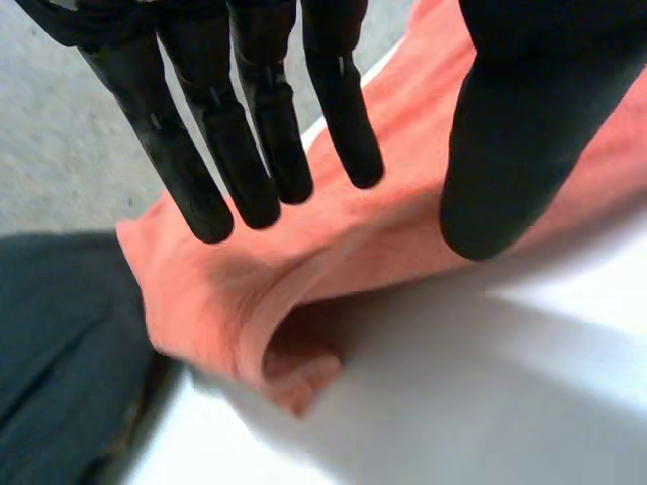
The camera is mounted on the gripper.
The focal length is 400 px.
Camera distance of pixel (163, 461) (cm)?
22cm
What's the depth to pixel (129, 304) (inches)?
10in
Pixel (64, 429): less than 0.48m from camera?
yes
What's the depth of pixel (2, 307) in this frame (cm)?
22cm
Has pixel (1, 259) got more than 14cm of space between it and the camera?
yes
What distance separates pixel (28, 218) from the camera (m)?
0.50m
